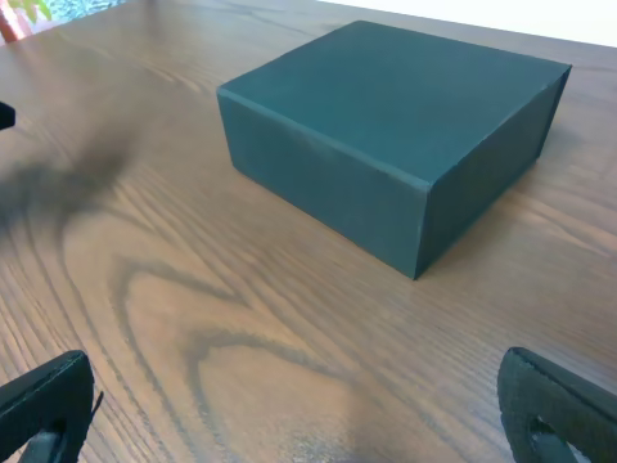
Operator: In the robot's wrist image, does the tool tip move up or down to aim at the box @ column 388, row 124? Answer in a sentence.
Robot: In this camera frame, the fingers aim at the box once they move up.
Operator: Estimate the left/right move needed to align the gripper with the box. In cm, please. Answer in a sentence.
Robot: The side offset from the fingertips to the box works out to 6.4 centimeters to the right.
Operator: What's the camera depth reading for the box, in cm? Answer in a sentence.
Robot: The distance from the camera to the box is 27.3 centimeters.
